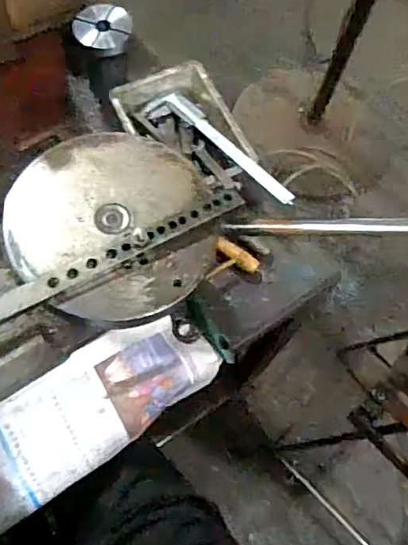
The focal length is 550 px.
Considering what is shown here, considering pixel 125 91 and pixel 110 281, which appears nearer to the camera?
pixel 110 281

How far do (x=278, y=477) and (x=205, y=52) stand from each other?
1539mm

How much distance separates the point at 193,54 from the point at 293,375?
4.422 ft

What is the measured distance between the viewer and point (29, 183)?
19.54 inches

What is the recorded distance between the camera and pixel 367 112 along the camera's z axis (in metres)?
1.736

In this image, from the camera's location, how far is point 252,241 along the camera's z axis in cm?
63.8

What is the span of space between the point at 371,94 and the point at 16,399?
1534mm

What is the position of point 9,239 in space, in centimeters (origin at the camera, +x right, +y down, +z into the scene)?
(-17.0, -2.9, 46.8)

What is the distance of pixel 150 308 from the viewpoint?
1.529ft

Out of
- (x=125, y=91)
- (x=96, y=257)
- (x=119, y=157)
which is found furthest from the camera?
(x=125, y=91)

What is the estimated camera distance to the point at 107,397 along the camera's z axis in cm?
53.9

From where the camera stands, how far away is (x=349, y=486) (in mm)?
1254

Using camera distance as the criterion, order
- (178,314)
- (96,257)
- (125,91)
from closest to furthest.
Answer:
(96,257) → (178,314) → (125,91)

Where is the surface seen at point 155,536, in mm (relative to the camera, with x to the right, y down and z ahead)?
(-47, 247, 517)

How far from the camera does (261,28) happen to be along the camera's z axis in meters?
1.986

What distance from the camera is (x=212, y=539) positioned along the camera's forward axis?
0.568 meters

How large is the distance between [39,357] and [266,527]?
35.25 inches

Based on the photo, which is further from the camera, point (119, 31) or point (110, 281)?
point (119, 31)

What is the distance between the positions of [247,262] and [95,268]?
0.713 ft

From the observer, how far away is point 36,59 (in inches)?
22.40

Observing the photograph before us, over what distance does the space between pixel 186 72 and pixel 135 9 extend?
6.136ft

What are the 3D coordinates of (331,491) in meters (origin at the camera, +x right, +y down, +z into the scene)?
(0.282, 0.489, 1.262)

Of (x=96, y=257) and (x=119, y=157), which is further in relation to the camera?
(x=119, y=157)
